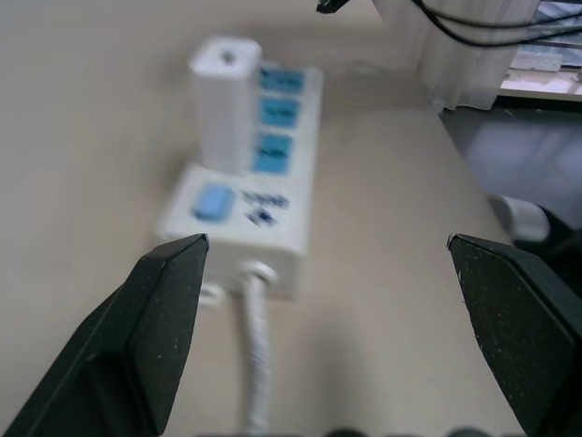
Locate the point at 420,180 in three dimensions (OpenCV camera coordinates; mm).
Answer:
(79, -23, 225)

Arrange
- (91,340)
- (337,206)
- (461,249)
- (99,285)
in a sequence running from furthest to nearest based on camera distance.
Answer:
(337,206)
(99,285)
(461,249)
(91,340)

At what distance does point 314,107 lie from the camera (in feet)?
0.688

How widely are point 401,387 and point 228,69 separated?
13.6 centimetres

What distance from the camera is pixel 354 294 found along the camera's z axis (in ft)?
0.537

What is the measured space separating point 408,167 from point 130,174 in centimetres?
16.8

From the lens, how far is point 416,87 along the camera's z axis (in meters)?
0.323

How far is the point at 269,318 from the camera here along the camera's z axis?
15.3 cm

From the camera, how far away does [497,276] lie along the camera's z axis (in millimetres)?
79

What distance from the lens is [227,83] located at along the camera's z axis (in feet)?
0.454

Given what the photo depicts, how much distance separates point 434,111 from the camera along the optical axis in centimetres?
29.3

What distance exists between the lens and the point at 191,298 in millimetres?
90

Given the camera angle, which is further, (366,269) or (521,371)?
(366,269)

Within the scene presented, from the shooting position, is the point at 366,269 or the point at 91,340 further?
the point at 366,269

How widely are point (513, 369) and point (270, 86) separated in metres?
0.193

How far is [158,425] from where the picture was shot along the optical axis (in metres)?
0.067

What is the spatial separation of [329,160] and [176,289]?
6.72 inches

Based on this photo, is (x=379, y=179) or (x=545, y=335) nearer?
(x=545, y=335)

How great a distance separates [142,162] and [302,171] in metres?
0.105

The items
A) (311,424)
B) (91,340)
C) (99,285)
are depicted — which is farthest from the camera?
(99,285)

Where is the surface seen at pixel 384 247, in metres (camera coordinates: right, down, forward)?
(0.046, 0.014, 0.184)

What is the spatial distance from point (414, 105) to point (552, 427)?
0.272 m

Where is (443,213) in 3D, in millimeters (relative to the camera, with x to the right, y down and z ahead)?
(85, -3, 206)
